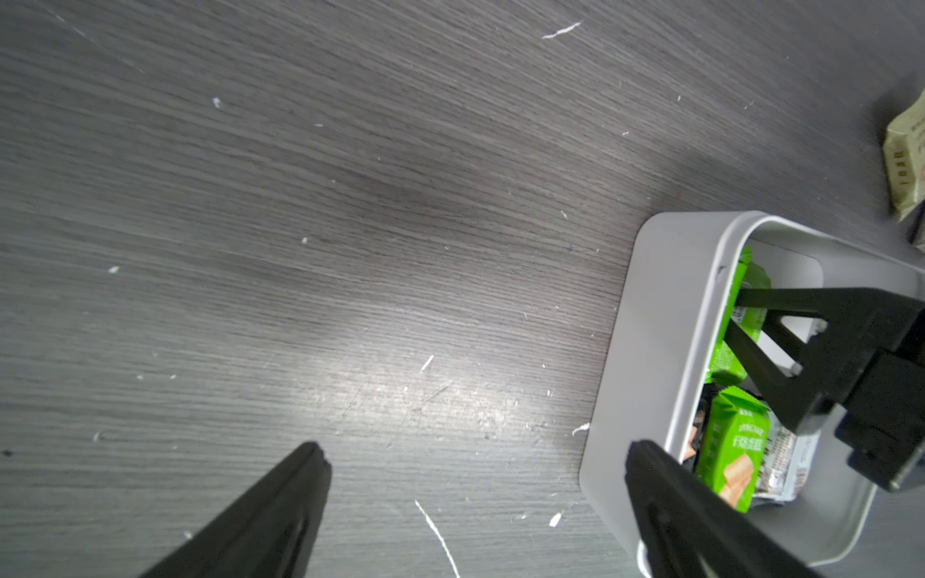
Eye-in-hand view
- Gust hitting the storage box @ (689, 245) on its centre-facing side: would it move right or left in the photo?
= right
- Rotate the picture 90 degrees clockwise: which edge, bottom or top, is the green DRYCAKE packet @ (727, 470) now closer to?
= bottom
